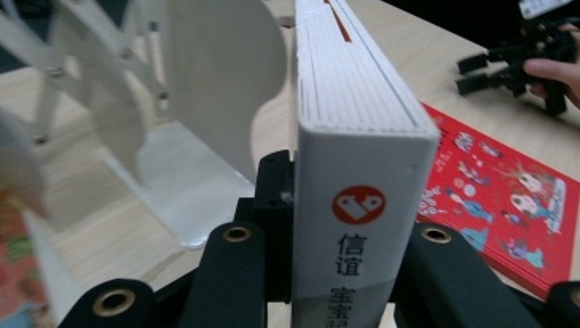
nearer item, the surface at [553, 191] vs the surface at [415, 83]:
surface at [553, 191]
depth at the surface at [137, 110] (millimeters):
215
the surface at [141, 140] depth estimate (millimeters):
237
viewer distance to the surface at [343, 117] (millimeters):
49
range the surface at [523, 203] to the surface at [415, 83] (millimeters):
226
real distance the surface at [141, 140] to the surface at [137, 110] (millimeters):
29
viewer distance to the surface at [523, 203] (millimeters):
353
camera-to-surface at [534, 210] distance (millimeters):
347
